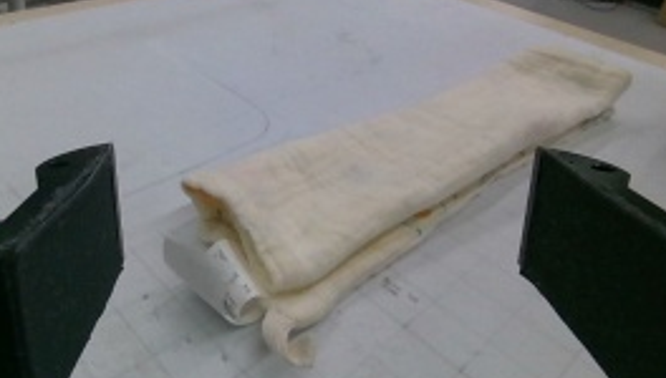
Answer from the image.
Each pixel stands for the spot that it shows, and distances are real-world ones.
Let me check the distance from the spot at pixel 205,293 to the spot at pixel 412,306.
8.2 centimetres
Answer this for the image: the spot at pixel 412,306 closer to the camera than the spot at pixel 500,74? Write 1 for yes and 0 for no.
1
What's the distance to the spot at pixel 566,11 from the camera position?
297.0 centimetres
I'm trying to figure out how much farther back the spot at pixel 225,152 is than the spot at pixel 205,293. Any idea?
9.2 centimetres
